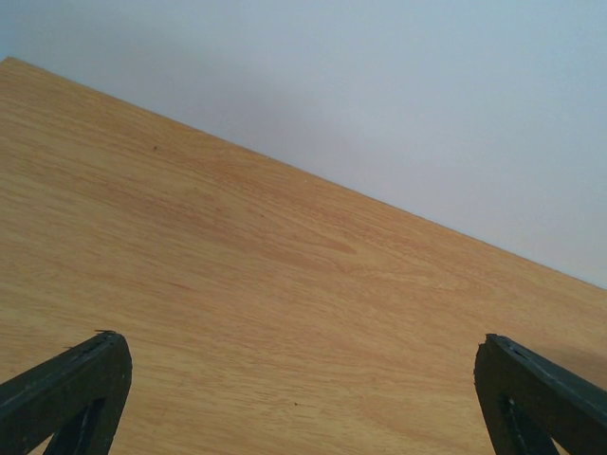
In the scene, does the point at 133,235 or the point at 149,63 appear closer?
the point at 133,235

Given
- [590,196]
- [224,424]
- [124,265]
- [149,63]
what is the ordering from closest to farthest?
[224,424]
[124,265]
[149,63]
[590,196]

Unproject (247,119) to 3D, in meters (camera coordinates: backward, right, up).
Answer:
(-0.308, -0.044, 0.087)

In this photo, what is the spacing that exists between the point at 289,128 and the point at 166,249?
5.48 inches

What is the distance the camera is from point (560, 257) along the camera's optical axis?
38.9cm

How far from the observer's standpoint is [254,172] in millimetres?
320

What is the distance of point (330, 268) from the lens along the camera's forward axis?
29.6 cm

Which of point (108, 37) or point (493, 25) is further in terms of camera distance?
point (108, 37)

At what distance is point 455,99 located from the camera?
265 mm

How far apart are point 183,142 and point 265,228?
101mm

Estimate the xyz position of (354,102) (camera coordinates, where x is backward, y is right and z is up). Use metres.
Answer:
(-0.281, 0.041, 0.092)

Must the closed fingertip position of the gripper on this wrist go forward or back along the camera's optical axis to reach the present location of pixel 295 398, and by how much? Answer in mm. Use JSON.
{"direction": "forward", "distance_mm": 137}

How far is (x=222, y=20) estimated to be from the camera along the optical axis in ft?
0.804

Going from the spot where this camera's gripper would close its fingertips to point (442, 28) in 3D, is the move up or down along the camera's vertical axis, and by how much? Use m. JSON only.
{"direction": "up", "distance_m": 0.155}

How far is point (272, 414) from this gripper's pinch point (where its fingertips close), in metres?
0.152

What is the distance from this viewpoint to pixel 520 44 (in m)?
0.228

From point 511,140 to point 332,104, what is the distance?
0.142m

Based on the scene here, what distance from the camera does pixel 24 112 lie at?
0.883ft

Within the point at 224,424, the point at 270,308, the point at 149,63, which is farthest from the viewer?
the point at 149,63

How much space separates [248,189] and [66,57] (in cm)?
17.3

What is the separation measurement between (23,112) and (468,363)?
38.9 cm

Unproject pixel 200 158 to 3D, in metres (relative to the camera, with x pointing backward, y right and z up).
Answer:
(-0.306, -0.082, 0.054)

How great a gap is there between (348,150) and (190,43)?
14.7 cm

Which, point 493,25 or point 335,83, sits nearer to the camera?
point 493,25

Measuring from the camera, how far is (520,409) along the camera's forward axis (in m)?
0.078

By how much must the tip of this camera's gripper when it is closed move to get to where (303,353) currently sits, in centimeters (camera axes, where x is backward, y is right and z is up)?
(-15.5, 0.2, -5.3)

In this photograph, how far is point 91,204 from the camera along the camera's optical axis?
0.251 metres
